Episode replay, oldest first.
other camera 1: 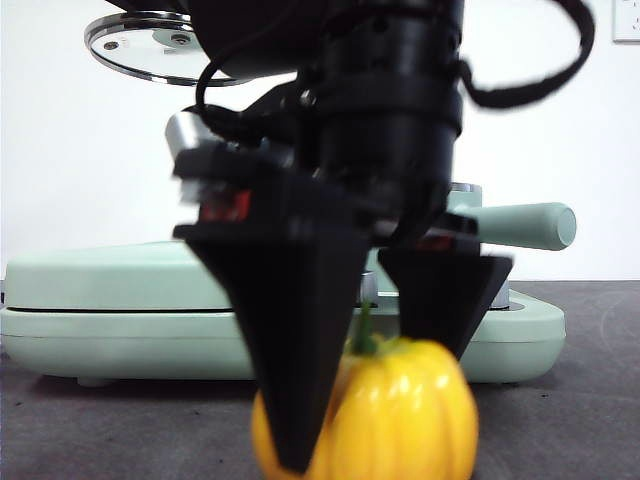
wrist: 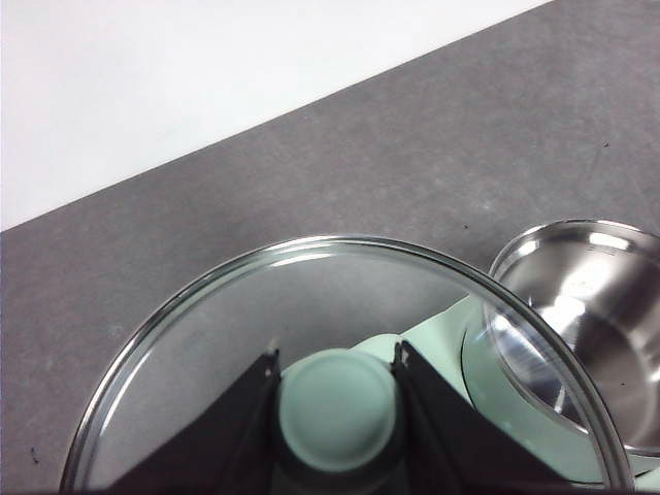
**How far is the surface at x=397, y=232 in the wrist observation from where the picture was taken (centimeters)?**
51.2

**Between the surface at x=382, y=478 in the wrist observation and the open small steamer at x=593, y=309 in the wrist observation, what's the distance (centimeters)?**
33.4

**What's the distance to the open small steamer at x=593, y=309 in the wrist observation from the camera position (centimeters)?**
36.8

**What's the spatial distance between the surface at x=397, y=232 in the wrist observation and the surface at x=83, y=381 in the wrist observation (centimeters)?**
33.9

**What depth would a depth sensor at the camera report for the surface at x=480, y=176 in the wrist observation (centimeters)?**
55.6

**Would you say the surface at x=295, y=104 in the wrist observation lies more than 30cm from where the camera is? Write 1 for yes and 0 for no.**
1

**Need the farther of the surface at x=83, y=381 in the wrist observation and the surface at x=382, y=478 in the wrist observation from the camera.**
surface at x=83, y=381 in the wrist observation

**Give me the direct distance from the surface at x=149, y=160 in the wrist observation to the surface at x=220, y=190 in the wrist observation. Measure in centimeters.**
9.9

